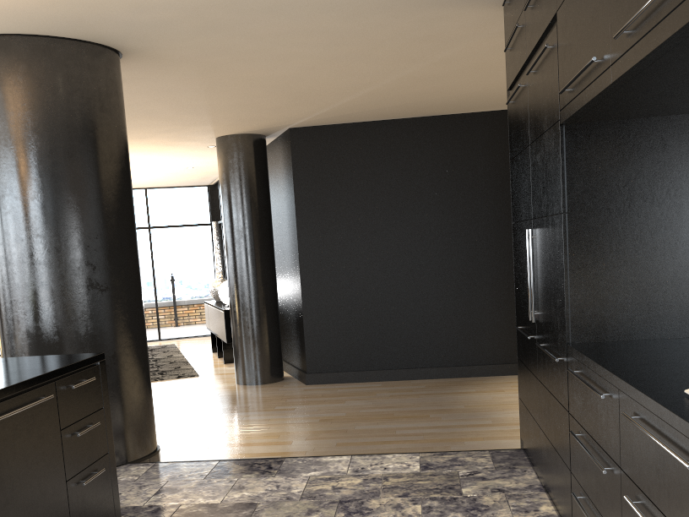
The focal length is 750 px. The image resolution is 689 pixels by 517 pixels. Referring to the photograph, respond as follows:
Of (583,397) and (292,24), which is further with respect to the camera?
(292,24)

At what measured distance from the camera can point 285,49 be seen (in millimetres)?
4935

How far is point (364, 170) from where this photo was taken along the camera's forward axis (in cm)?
791

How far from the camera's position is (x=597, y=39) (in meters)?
2.25

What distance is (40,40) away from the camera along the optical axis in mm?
4278

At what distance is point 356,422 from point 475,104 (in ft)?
10.9

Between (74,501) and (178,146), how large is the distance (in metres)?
6.41

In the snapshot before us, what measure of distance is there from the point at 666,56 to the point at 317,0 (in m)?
2.54

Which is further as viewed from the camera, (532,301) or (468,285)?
(468,285)

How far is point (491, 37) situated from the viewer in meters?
5.01

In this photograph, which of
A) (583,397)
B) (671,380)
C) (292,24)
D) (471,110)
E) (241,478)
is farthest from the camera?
(471,110)

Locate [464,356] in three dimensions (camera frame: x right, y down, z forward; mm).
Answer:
(1276, 1043, 7852)

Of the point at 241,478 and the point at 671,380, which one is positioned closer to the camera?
the point at 671,380

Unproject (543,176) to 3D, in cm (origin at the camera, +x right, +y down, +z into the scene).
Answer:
(84, -34, 321)

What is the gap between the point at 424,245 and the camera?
7.87m

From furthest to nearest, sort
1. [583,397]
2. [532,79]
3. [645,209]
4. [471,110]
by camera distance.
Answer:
[471,110]
[532,79]
[645,209]
[583,397]

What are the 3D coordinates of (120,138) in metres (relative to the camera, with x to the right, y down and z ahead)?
(-1.37, -0.73, 4.64)

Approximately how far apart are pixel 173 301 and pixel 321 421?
25.7ft

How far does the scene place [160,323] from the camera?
44.0 feet

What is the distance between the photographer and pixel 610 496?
2251mm

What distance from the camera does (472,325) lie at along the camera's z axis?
309 inches

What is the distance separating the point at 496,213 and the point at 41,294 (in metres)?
4.90

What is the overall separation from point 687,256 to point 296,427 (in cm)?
393
